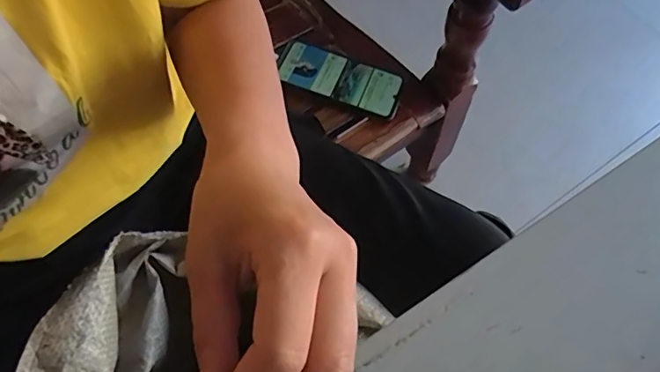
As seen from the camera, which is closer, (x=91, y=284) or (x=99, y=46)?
(x=99, y=46)

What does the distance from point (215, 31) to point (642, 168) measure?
0.296 m

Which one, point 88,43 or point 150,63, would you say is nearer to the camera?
point 88,43

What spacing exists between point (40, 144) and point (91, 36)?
0.216 feet

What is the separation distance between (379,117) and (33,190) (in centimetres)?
44.0

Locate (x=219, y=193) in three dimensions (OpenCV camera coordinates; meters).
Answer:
(-0.047, 0.003, 0.216)

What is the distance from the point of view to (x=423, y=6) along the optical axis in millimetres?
1154

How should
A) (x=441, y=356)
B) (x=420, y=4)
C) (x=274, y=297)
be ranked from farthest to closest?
1. (x=420, y=4)
2. (x=441, y=356)
3. (x=274, y=297)

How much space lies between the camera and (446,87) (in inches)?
26.74

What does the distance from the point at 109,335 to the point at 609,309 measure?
0.339 m

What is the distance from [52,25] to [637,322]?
352mm

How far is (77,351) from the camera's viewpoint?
1.175ft

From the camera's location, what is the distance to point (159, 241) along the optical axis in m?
0.439

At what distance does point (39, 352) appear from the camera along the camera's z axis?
1.165ft

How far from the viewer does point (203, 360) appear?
0.195m

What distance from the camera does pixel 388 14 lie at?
1241 mm

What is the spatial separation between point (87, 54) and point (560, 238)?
30.2cm

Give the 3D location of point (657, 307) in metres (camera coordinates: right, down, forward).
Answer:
(0.190, 0.070, 0.297)

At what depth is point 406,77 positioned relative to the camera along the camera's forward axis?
71.3cm

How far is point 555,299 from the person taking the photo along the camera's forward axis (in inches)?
11.67

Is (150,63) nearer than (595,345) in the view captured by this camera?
No

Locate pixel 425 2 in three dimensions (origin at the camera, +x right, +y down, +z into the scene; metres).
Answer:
(0.214, -0.410, 1.144)

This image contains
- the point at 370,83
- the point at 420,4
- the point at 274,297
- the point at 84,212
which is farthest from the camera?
the point at 420,4
